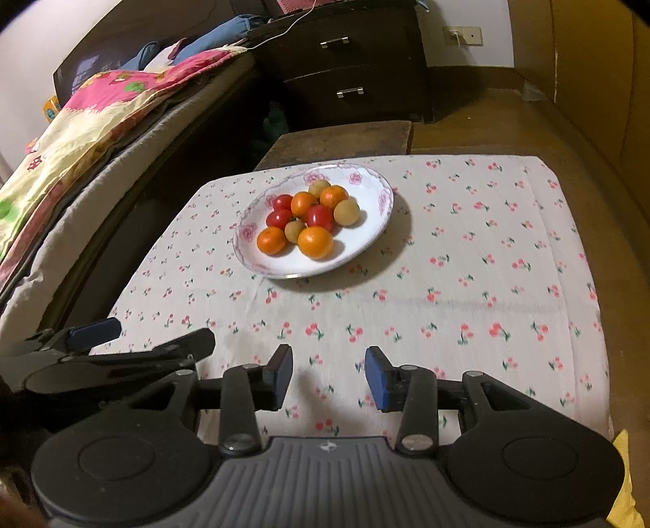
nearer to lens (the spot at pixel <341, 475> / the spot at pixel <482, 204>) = the spot at pixel <341, 475>
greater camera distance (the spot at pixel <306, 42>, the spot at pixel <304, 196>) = the spot at pixel <306, 42>
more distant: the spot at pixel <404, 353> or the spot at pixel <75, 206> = the spot at pixel <75, 206>
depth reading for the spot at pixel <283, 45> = 0.784 metres
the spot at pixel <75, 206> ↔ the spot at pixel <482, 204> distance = 0.580 metres
